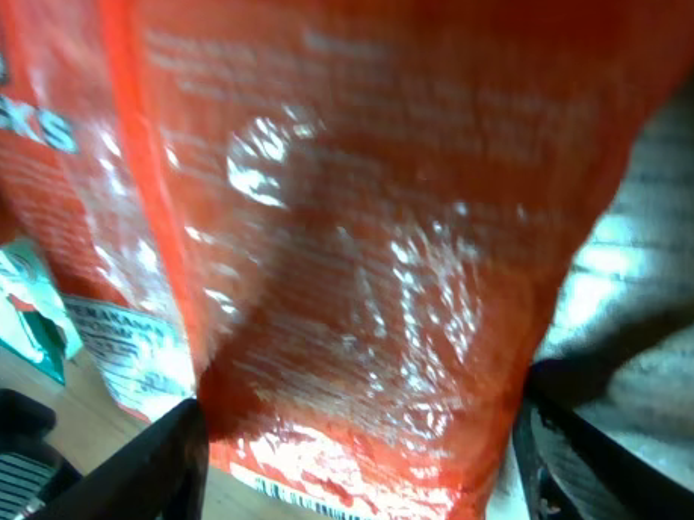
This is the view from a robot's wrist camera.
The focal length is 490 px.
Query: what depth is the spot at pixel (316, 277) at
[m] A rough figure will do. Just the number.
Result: 0.07
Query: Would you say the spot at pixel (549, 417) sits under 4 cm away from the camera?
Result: No.
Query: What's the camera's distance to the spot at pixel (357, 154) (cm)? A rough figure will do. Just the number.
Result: 6
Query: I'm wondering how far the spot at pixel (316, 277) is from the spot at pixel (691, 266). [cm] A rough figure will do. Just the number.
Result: 5
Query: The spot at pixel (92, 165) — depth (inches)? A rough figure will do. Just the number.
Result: 3
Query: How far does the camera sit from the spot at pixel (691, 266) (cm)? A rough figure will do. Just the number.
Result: 7
